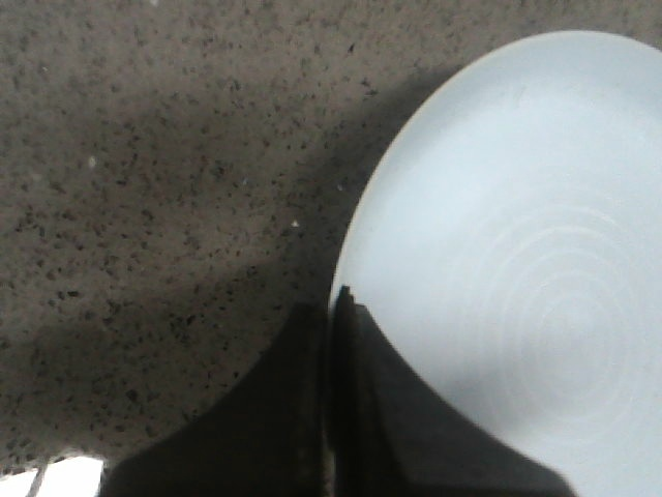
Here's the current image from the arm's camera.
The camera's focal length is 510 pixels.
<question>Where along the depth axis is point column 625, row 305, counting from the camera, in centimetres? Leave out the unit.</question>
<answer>18.5</answer>
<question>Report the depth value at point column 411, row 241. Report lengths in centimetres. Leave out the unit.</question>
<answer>16.2</answer>
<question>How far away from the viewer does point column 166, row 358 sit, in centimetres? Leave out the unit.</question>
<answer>14.8</answer>
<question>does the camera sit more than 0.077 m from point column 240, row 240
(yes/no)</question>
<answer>Yes</answer>
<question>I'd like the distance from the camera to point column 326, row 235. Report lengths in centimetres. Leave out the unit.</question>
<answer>16.7</answer>
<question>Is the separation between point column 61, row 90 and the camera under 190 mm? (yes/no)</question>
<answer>Yes</answer>
